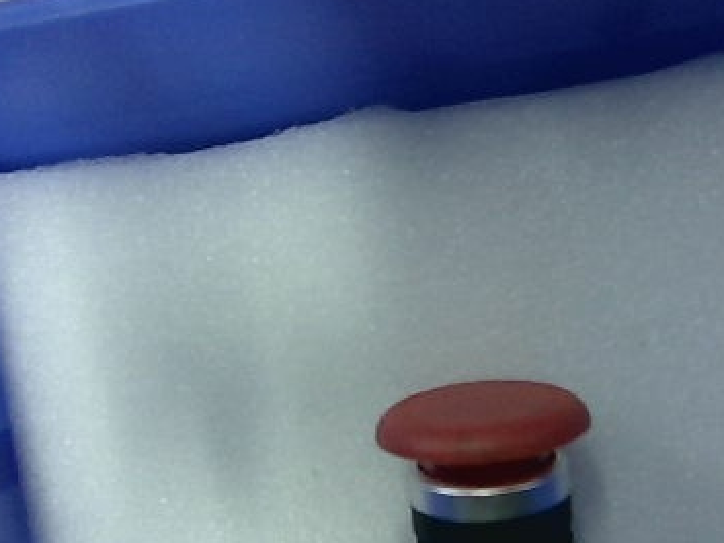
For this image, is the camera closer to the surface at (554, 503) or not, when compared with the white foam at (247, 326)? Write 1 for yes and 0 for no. 1
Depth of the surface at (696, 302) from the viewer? Its depth is about 187 millimeters.
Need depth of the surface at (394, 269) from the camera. Roughly 191 millimeters.
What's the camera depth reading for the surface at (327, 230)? Somewhere near 192 millimeters.
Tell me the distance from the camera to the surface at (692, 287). That's 186 millimeters.
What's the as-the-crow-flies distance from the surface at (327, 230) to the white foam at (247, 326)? They're about 26 millimeters apart.
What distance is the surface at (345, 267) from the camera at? The depth is 192 millimeters.
